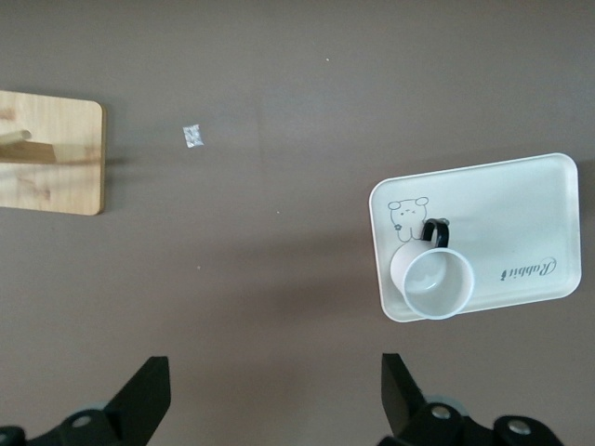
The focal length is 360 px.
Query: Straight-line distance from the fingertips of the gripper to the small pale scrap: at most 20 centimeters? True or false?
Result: false
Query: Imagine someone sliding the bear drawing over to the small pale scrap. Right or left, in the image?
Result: left
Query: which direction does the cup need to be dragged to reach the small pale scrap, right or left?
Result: left
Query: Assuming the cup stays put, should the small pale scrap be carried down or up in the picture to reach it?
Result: down
